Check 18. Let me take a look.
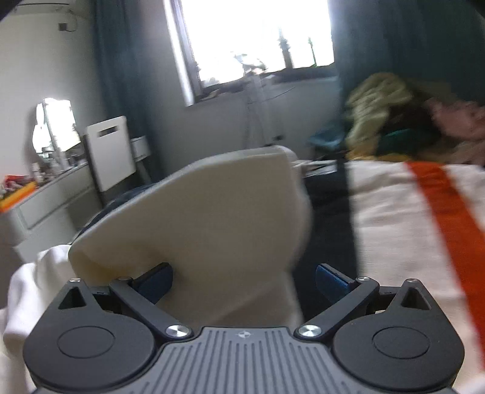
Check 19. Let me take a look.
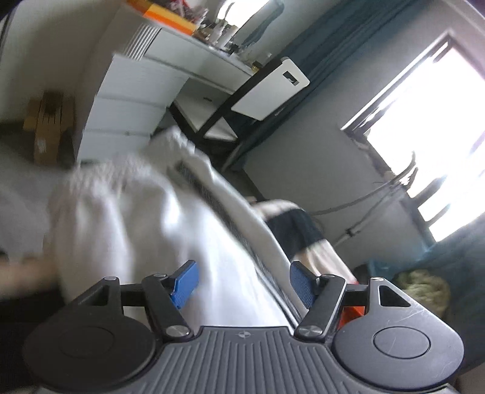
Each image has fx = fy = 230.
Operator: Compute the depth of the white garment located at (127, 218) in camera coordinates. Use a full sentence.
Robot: The range from the camera to the white garment located at (127, 218) is 19.0 cm.
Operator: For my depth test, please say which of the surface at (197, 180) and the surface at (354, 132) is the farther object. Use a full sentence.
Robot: Of the surface at (197, 180) and the surface at (354, 132), the camera is farther from the surface at (354, 132).
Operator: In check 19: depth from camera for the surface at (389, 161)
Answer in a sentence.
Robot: The distance from the camera to the surface at (389, 161) comes out to 143.0 cm.
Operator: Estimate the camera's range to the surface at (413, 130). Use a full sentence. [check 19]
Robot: The distance between the lens and the surface at (413, 130) is 128.1 cm.
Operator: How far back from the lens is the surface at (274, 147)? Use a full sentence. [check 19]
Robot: The surface at (274, 147) has a depth from the camera of 174.9 cm.
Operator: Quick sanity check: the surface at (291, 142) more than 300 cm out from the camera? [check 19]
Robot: Nope.
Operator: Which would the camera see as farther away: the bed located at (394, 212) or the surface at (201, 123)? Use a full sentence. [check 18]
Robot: Given the bed located at (394, 212) and the surface at (201, 123), the farther one from the lens is the surface at (201, 123).
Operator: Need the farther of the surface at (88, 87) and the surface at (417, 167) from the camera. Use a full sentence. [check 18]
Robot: As for the surface at (88, 87) and the surface at (417, 167), the farther away is the surface at (88, 87).
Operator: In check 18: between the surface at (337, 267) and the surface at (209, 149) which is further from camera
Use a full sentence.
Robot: Depth comparison of the surface at (337, 267) and the surface at (209, 149): the farther is the surface at (209, 149).
